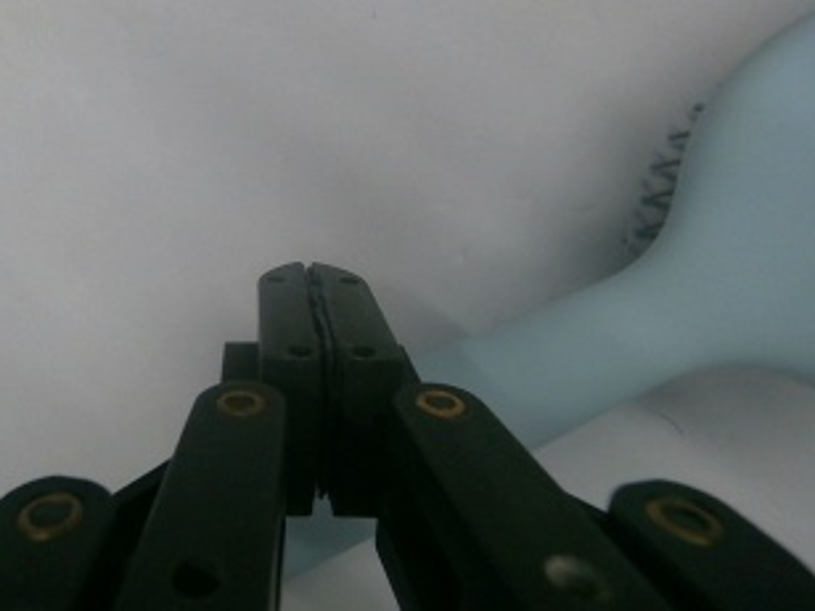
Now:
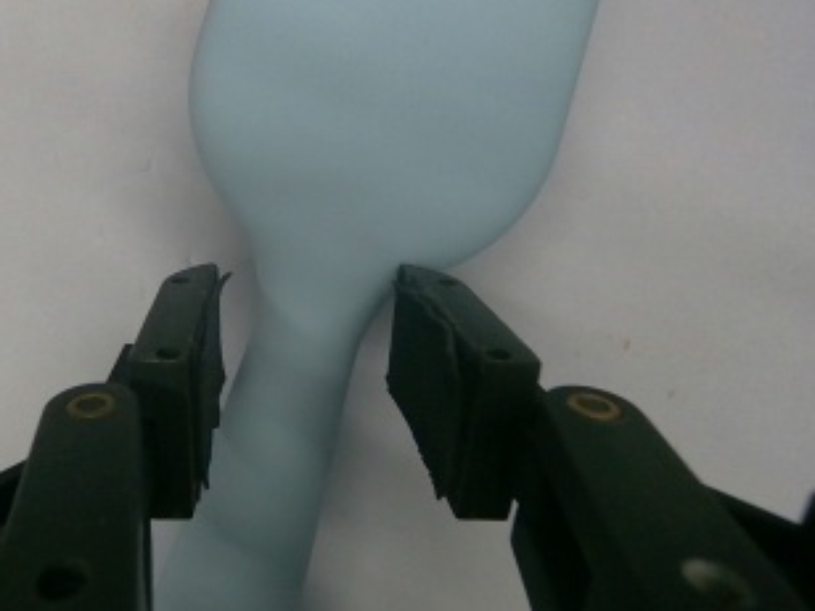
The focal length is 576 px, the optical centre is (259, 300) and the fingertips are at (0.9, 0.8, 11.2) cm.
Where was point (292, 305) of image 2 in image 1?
[701, 392]
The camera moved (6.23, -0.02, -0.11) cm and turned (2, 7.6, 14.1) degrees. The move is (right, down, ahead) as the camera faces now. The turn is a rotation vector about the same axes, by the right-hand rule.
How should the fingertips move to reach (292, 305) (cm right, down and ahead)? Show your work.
Match in image 1: (701, 392)
Lens distortion: small
Without the rotation = (701, 392) rotated by (-2, -7.6, -14.1) degrees = (602, 311)
Disparity in x = 602 - 292 = 310 px
Pixels from centre = 602 - 259 = 343 px
Depth = (focal length × move right - pixels from centre × move ahead) / disparity = (576 × 6.23 - 343 × (-0.11)) / 310 = (3588.48 - (-37.73)) / 310 = 3626.21 / 310 = 11.7 cm
Right of the camera = (x - centre x) × depth / focal length = (292 - 259) × 11.7 / 576 = 0.7 cm
Down from the camera = (y - centre y) × depth / focal length = (305 - 300) × 11.7 / 576 = 0.1 cm
Offset = (right, down, depth) - fingertips = (0.7, 0.1, 11.7) - (0.9, 0.8, 11.2) = (-0.2, -0.7, 0.5) cm
Is that point where the fingertips would close? maybe
